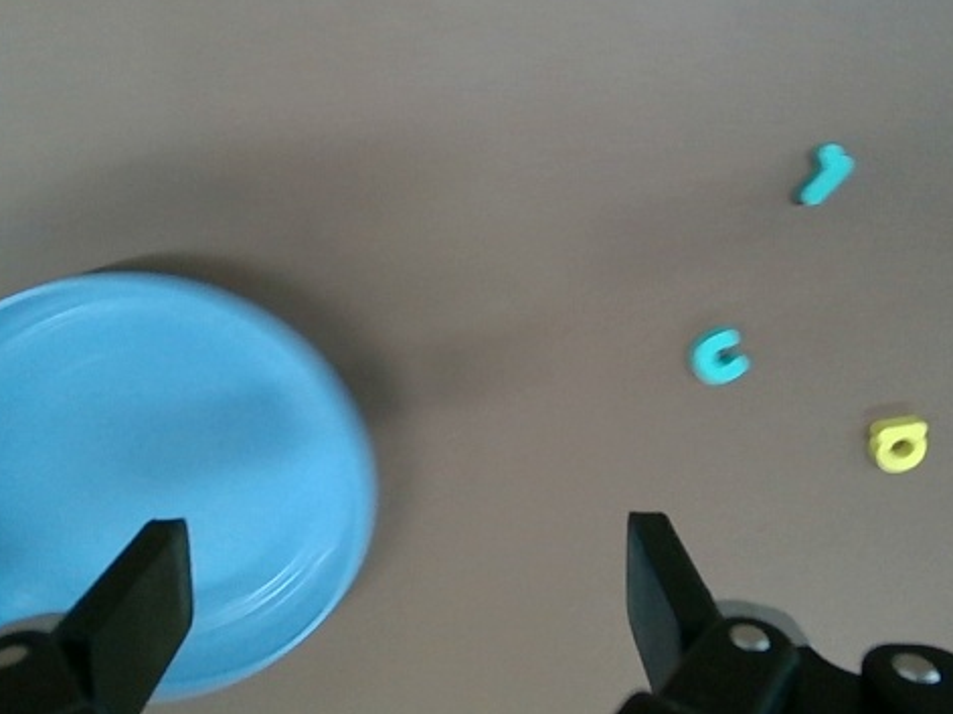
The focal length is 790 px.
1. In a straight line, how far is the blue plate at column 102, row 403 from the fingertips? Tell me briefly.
About 22.7 cm straight-line.
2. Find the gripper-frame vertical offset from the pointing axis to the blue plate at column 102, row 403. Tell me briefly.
Go 2.3 cm down.
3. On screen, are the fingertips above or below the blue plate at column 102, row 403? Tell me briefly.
In the image, the fingertips are below the blue plate at column 102, row 403.
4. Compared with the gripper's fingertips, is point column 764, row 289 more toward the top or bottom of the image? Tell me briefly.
Point column 764, row 289 is nearer the top of the image than the gripper's fingertips.
